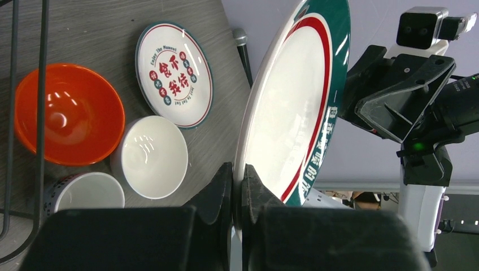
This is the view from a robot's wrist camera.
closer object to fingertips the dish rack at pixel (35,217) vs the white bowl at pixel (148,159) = The dish rack
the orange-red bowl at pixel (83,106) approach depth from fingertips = 13.6 centimetres
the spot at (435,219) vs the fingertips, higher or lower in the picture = Lower
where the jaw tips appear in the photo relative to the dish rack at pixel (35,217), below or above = Above
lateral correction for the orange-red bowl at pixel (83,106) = Left: 18.6 centimetres
